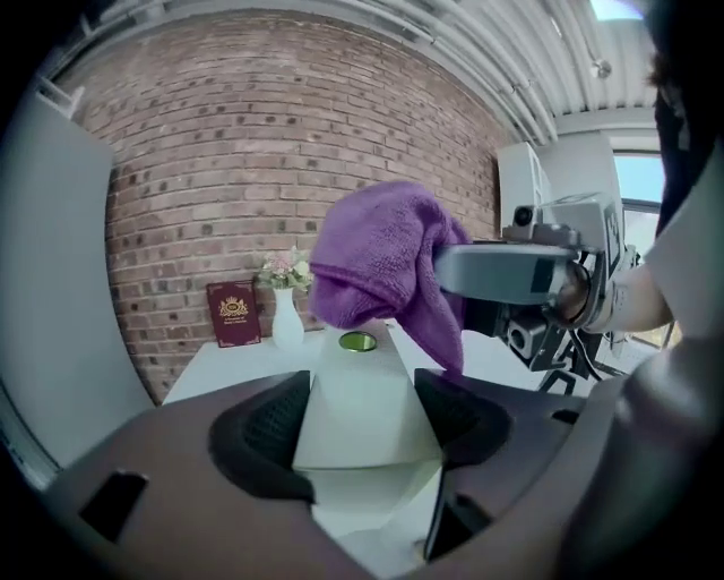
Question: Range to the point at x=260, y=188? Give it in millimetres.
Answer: Roughly 487 mm.

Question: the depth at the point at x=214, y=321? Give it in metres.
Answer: Roughly 0.465 m.

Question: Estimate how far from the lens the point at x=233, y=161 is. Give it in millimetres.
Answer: Roughly 422 mm.

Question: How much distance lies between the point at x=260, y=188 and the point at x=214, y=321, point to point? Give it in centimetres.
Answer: Roughly 47.6 cm.

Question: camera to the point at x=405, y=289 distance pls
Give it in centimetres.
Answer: Roughly 7.1 cm.

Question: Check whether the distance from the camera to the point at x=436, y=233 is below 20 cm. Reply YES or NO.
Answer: YES.

